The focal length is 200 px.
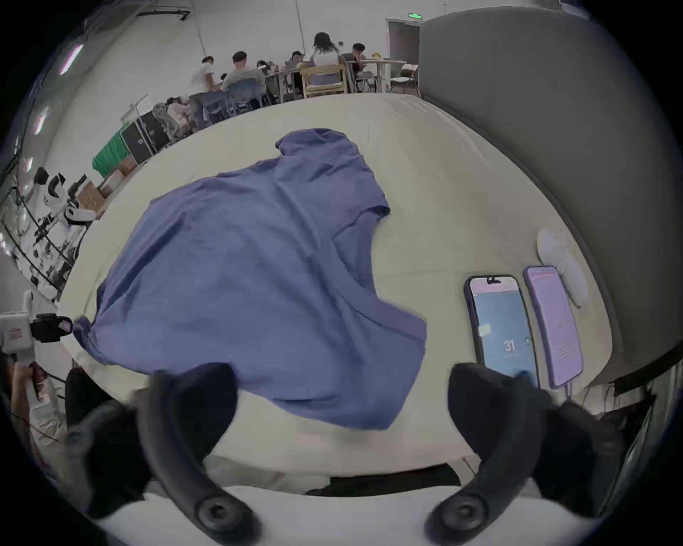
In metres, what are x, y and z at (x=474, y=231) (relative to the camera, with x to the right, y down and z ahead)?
(0.189, -0.060, 0.245)

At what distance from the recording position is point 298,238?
0.820 feet

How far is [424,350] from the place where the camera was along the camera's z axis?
0.571 ft

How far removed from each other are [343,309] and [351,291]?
0.021m

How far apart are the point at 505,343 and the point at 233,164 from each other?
2.089ft

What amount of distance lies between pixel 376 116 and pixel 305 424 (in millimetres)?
779

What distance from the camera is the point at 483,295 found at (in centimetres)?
18.6

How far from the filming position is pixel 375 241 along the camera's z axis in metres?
0.248

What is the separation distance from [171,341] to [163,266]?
160 millimetres

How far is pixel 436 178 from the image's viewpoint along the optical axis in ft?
1.039

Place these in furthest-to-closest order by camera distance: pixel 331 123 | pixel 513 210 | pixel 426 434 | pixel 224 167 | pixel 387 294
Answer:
pixel 331 123 → pixel 224 167 → pixel 513 210 → pixel 387 294 → pixel 426 434

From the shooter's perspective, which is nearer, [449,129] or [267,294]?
[267,294]

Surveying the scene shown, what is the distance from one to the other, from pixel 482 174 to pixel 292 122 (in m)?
0.630

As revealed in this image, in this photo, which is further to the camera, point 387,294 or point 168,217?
point 168,217

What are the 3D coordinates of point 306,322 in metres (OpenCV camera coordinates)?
(-0.035, 0.051, 0.201)

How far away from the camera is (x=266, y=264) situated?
23.9cm

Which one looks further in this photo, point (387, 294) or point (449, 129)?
point (449, 129)

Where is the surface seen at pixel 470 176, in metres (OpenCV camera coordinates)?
(0.256, -0.191, 0.318)

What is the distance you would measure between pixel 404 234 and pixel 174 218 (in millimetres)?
428

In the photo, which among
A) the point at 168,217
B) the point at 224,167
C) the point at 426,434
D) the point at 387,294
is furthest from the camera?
the point at 224,167

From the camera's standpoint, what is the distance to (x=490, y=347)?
15.7 cm

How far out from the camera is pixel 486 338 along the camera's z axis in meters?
0.163

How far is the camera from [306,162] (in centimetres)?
33.5
